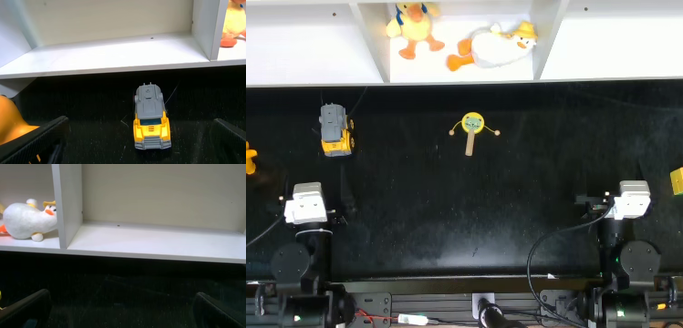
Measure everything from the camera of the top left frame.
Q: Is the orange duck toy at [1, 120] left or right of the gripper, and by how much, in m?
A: left by 0.173 m
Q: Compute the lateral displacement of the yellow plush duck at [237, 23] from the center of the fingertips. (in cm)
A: right by 21.2 cm
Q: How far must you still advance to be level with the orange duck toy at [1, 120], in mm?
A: roughly 66 mm
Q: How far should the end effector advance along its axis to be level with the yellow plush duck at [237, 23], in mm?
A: roughly 287 mm
